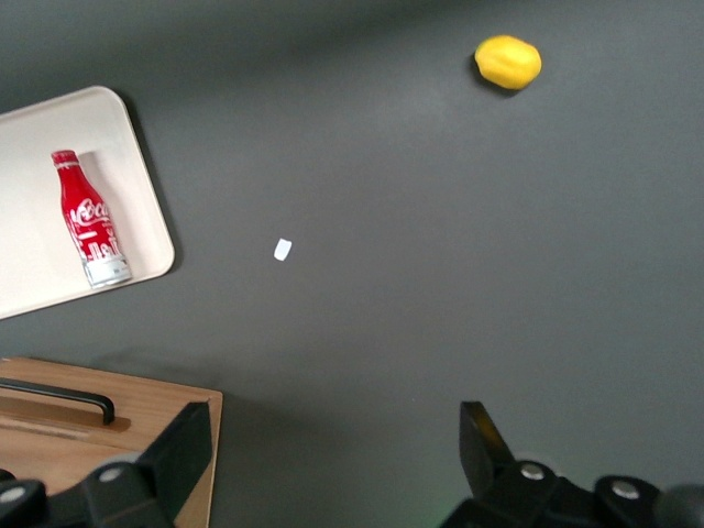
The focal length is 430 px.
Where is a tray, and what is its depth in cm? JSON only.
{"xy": [86, 121], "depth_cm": 58.4}
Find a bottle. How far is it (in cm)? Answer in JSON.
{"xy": [86, 215], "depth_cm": 55.9}
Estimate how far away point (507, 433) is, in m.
0.631
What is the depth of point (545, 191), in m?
0.580
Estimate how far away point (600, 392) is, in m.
0.618
